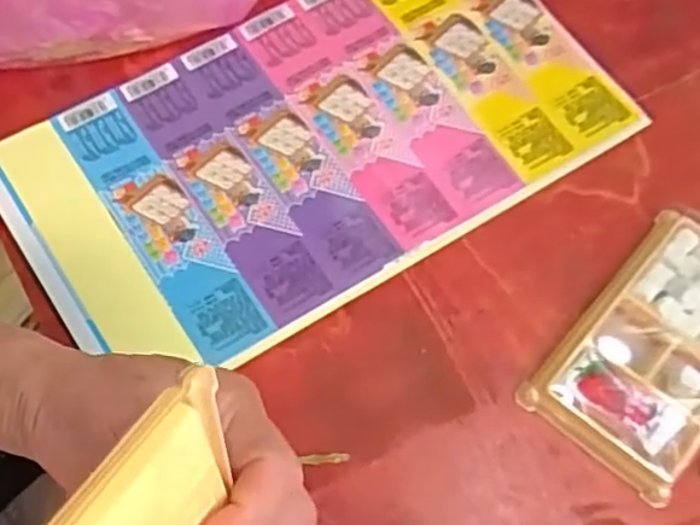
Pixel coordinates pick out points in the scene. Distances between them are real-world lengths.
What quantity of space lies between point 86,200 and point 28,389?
0.158 metres

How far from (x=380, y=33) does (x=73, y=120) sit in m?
0.187

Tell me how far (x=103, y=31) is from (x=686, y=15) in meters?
0.341

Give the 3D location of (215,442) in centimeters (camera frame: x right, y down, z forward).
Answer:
(-4.1, 5.4, 22.4)

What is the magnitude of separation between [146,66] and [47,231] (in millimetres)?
120

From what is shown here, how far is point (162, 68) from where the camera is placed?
0.447 meters

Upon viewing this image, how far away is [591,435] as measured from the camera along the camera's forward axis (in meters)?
0.396

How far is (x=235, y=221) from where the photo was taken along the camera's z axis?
0.416 metres

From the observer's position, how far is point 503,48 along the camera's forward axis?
0.495 metres

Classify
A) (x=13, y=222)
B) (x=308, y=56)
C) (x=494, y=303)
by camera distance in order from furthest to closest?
(x=308, y=56) → (x=494, y=303) → (x=13, y=222)

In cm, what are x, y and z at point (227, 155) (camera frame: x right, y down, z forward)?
(-7.0, -5.9, 43.2)

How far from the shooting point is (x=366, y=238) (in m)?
0.425

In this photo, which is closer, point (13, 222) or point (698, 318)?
point (13, 222)

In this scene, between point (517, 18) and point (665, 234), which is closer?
point (665, 234)

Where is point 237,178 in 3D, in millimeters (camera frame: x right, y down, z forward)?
(-64, -46, 427)

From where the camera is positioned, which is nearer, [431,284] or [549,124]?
[431,284]

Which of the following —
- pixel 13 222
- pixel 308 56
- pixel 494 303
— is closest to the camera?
pixel 13 222

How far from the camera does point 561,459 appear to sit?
1.288ft

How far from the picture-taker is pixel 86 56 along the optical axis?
17.38 inches

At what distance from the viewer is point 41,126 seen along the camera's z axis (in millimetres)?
415

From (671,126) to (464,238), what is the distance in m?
0.141

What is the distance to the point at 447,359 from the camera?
16.02 inches

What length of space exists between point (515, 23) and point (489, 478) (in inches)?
10.77
